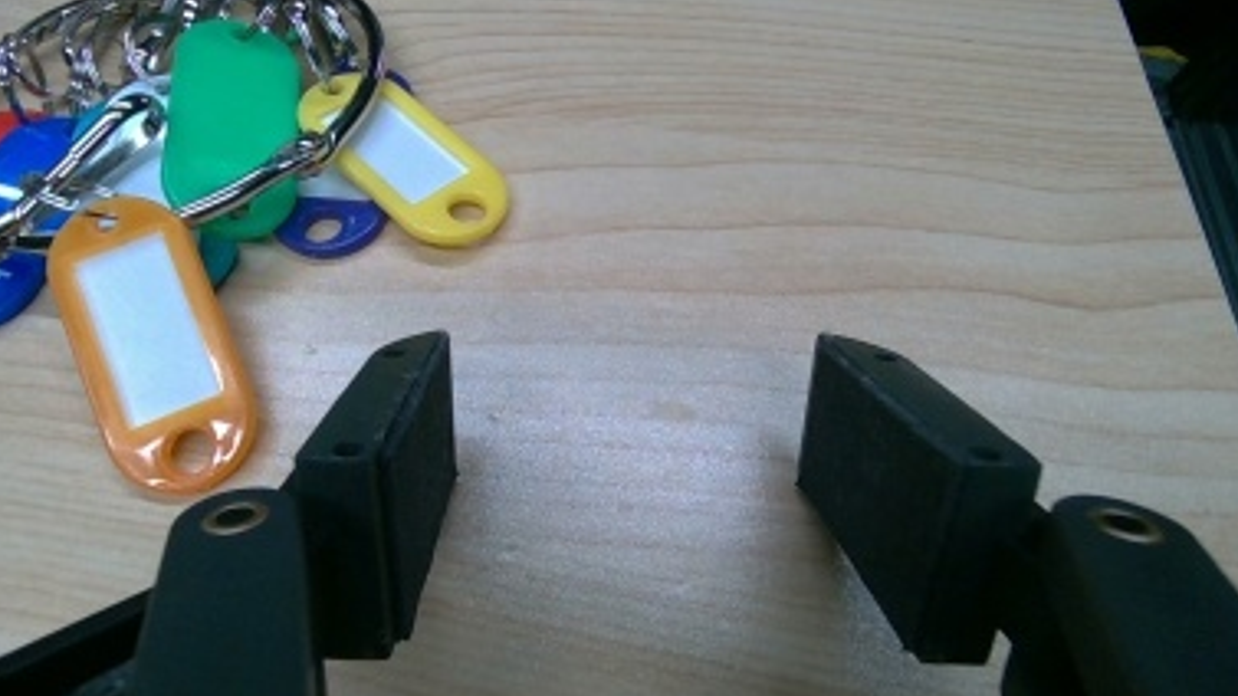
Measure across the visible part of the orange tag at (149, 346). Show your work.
Actual size ≈ 2.2 cm
Edge pixels: (80, 372), (225, 319)
Size in the image = sqrt((225 - 80)^2 + (372 - 319)^2) = 154 px
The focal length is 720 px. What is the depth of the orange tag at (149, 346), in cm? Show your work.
Depth = focal length * actual size / size in the image = 720 * 2.2 / 154 = 10.3 cm
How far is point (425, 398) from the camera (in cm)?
8.2
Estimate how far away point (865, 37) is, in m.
0.160
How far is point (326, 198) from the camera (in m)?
0.132
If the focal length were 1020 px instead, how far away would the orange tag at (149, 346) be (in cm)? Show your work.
Depth = focal length * actual size / size in the image = 1020 * 2.2 / 154 = 14.6 cm
